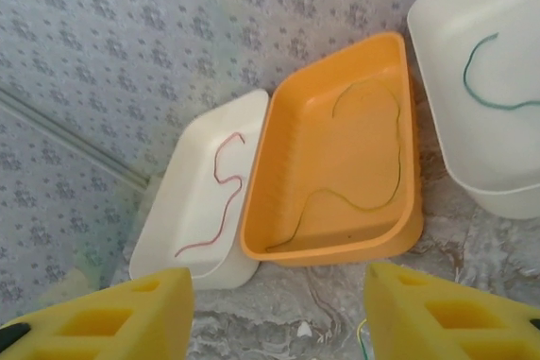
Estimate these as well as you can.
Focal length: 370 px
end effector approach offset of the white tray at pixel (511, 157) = 29 cm
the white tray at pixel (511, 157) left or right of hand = right
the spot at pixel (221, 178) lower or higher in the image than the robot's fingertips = higher
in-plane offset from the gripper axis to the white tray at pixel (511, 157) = 26 cm right and 11 cm down
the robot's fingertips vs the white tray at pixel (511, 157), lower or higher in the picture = lower
